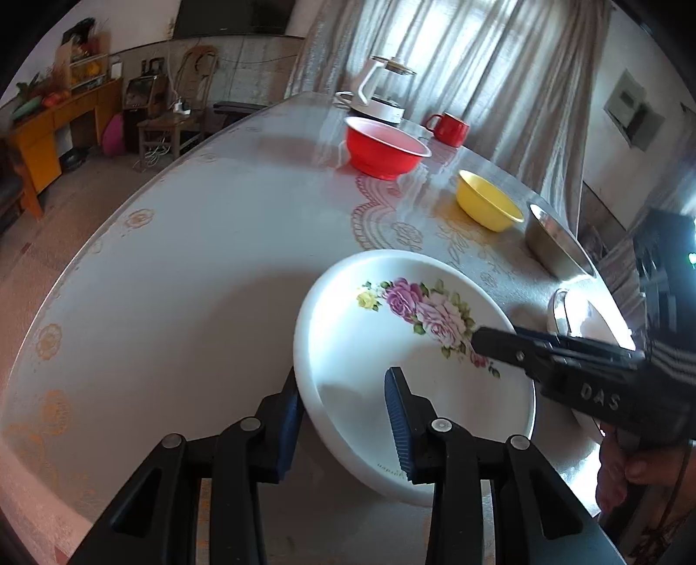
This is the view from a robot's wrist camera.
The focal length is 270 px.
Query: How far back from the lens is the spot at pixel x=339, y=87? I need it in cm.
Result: ~137.9 cm
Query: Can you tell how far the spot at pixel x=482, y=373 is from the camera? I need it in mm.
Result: ~159 mm
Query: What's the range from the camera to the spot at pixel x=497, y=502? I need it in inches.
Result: ~2.1 in
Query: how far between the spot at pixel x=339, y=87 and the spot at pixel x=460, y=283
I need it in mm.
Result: ~1891 mm
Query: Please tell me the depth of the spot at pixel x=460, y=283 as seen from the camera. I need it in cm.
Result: ~17.7 cm
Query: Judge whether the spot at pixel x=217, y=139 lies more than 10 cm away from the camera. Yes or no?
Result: yes
